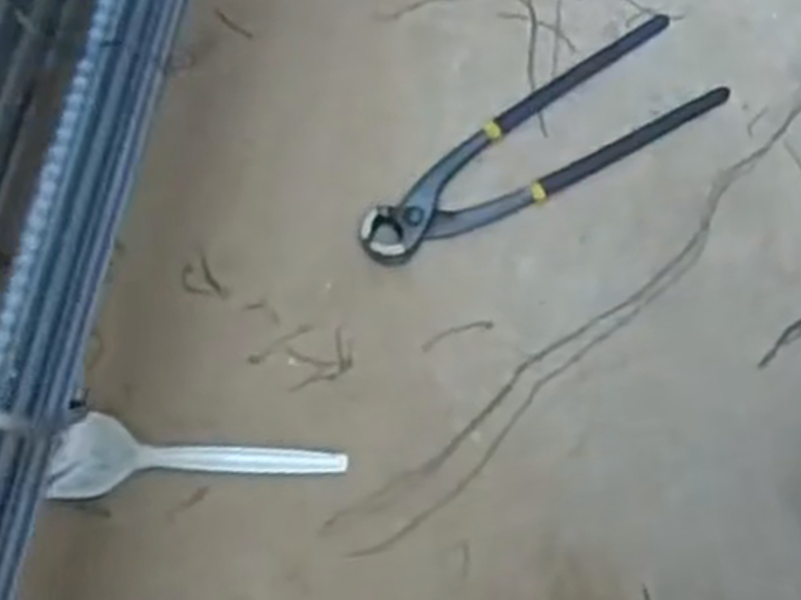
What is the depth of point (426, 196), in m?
0.664
